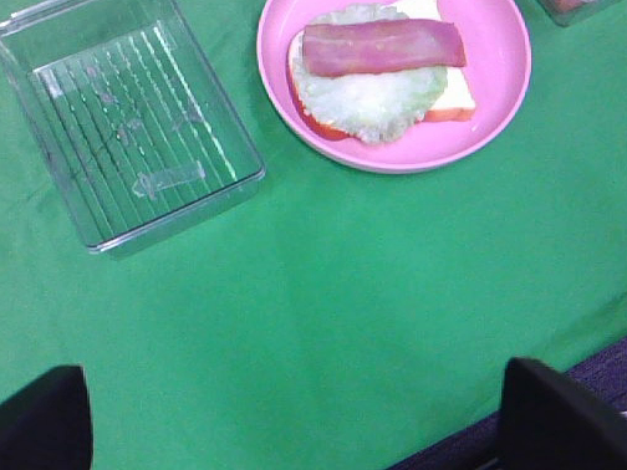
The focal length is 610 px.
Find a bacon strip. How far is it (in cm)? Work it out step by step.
Location: (404, 44)
Edges: (302, 51), (461, 42)
Span in the image = sqrt((461 - 302)^2 + (51 - 42)^2) = 159 px
True span: about 12.5 cm
Distance = focal length * true span / span in the image = 610 * 12.5 / 159 = 48.0 cm
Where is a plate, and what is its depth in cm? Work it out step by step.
Location: (474, 0)
Edges: (260, 73), (529, 73)
Span in the image = 529 - 260 = 269 px
True span: about 20.4 cm
Distance = focal length * true span / span in the image = 610 * 20.4 / 269 = 46.3 cm
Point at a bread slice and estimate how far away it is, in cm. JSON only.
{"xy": [454, 106], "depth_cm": 46.8}
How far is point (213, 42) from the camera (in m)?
0.503
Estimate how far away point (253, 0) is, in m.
0.516
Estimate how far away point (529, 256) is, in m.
0.461
